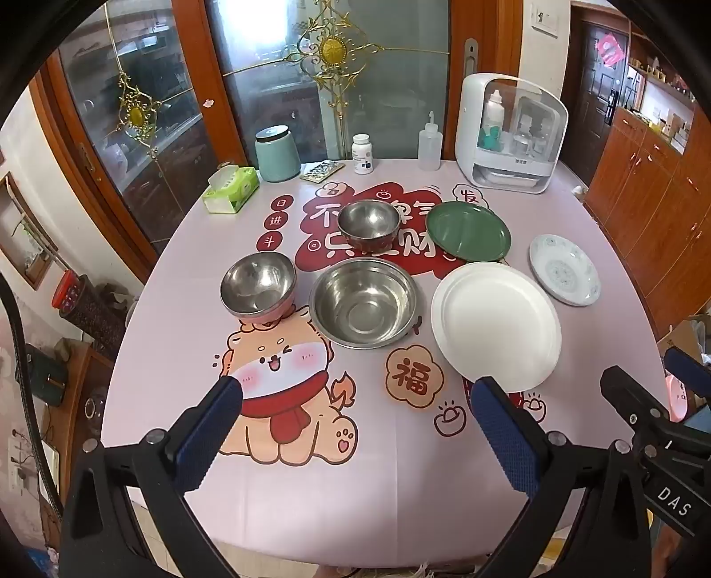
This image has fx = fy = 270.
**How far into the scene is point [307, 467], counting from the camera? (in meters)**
0.295

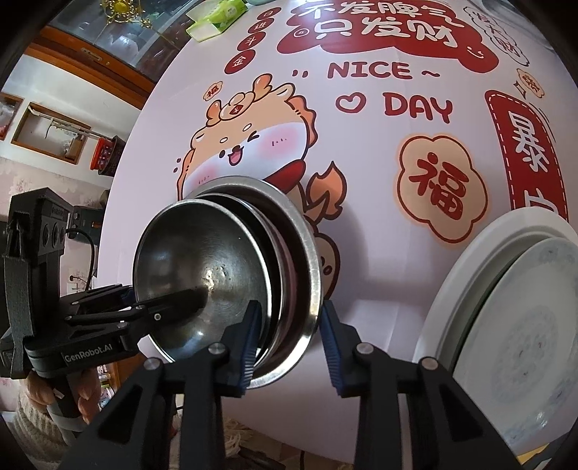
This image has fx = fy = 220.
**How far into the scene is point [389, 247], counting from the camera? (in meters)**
0.149

